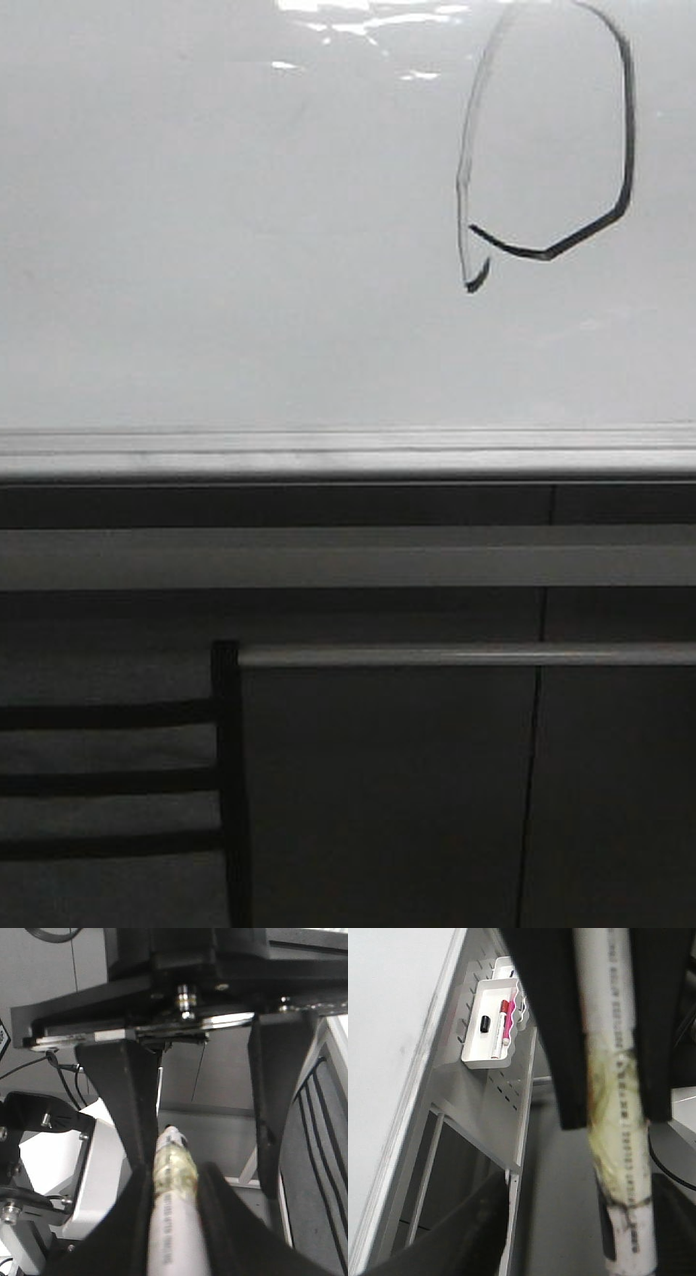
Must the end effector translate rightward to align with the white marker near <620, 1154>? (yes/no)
Yes
